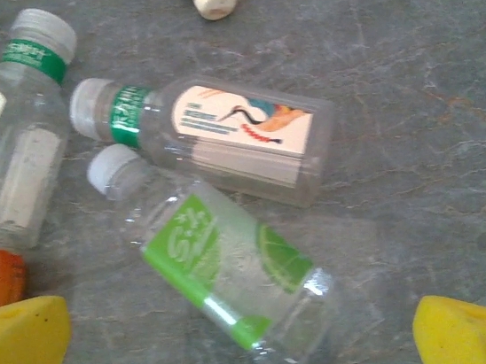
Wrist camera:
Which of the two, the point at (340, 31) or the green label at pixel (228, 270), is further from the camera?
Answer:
My answer is the point at (340, 31).
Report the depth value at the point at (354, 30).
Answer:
It's roughly 28.0 centimetres from the lens.
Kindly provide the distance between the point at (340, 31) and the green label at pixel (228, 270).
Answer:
About 21.8 centimetres apart.
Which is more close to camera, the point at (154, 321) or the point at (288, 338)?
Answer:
The point at (288, 338), it seems.
